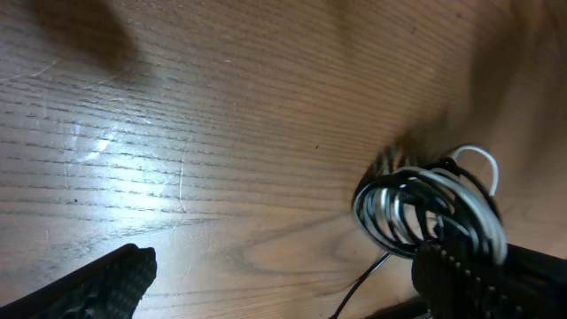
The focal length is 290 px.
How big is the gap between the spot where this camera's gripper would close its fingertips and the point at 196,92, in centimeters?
9.0

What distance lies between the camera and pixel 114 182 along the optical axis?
14.4cm

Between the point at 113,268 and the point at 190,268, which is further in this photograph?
the point at 190,268

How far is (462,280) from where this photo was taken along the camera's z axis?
0.252 ft

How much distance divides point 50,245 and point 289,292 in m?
0.199

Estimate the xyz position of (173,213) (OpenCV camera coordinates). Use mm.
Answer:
(-66, 32, 170)

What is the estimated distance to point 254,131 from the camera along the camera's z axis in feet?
0.540

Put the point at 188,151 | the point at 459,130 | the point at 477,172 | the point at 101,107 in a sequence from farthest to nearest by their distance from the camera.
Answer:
the point at 477,172 → the point at 459,130 → the point at 188,151 → the point at 101,107

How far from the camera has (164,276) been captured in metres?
0.193

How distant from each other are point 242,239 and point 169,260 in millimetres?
50

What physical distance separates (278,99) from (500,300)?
0.128 metres

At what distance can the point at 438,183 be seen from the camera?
204 mm

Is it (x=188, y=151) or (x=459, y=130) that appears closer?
(x=188, y=151)

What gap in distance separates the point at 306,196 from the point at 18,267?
0.551 feet

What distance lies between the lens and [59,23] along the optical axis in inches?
4.09

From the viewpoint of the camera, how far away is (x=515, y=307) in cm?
6.1

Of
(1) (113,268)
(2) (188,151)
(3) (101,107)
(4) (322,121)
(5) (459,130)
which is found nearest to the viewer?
(1) (113,268)

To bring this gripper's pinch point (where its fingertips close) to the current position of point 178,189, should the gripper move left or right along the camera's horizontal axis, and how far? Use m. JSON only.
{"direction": "left", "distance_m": 0.060}

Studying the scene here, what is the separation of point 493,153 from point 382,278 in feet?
0.639

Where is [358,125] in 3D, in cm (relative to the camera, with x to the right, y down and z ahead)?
(5.0, -2.4, 19.9)

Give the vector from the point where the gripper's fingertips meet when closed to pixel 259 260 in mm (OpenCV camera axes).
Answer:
(-20, 47, 134)

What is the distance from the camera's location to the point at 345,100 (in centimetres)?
18.2

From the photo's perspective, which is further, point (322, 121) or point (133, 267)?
point (322, 121)

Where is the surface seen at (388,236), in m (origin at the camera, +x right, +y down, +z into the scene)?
(0.095, 0.070, 0.265)

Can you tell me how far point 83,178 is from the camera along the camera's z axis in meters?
0.136

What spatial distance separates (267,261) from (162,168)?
125 mm

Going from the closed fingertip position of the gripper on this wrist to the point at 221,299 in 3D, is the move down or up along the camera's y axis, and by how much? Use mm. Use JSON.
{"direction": "down", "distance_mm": 81}
